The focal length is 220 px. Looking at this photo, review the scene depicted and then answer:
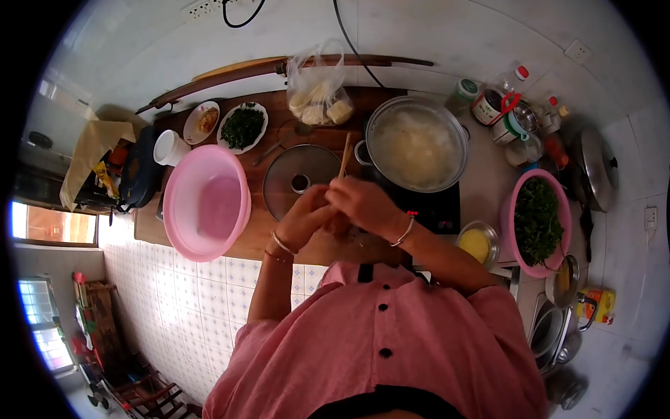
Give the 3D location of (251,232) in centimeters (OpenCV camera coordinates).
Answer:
(-25.7, 7.0, 63.8)

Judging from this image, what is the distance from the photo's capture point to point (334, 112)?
2.056 ft

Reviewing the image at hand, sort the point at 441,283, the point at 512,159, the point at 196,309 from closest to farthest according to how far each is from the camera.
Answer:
the point at 441,283
the point at 512,159
the point at 196,309

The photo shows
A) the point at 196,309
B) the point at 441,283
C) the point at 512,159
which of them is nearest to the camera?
the point at 441,283

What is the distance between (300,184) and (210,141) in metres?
0.417

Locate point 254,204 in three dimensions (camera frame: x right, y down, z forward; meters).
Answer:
(-0.251, -0.016, 0.654)

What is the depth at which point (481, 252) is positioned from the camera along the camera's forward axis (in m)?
0.565

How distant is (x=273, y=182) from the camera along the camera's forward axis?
66.3 centimetres

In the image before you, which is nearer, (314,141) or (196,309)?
(314,141)

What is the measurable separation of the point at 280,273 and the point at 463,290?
30.8 cm

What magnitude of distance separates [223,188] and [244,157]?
122 mm

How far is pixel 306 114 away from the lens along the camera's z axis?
0.634 metres

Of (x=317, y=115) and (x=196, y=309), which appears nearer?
(x=317, y=115)

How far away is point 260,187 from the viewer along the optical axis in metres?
0.661

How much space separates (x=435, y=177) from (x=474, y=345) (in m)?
0.435

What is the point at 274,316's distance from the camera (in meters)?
0.362

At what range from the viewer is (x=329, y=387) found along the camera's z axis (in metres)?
0.159

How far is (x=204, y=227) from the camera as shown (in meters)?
0.656

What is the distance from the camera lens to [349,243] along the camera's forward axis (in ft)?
2.044

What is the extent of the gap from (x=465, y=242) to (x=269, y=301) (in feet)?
1.882

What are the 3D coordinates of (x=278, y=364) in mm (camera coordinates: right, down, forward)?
(-67, 173, 197)

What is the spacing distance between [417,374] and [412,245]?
0.219 meters

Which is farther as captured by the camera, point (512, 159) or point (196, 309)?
point (196, 309)
